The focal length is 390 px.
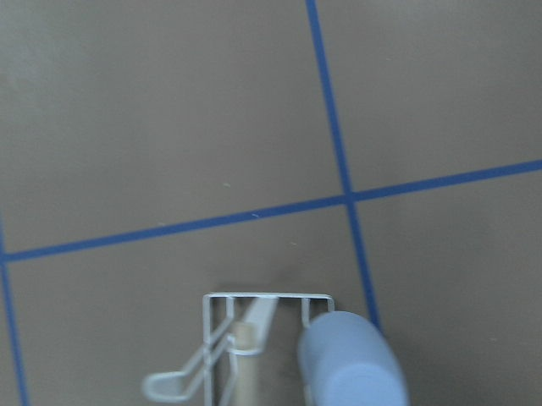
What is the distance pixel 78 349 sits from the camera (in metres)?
0.454

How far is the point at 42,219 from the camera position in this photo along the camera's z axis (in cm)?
46.2

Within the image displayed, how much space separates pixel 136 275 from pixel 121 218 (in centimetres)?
6.7

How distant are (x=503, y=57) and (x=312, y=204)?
249 millimetres

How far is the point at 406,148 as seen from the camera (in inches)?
16.32

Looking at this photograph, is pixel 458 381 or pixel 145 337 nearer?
pixel 458 381

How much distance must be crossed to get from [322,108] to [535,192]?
23.4 cm

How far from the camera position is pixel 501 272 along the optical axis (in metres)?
0.401

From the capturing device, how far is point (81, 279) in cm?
45.4

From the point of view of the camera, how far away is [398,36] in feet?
1.369

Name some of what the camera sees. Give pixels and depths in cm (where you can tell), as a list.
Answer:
- cup (352, 364)
- holder (253, 298): 42.9 cm

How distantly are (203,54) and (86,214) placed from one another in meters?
0.227

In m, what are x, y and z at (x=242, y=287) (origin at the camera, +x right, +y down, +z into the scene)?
(-0.031, 0.091, 0.432)

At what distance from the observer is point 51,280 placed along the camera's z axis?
459 mm

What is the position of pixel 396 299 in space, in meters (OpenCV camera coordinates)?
(0.132, 0.099, 0.413)

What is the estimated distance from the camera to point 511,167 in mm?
401

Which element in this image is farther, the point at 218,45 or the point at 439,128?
the point at 218,45
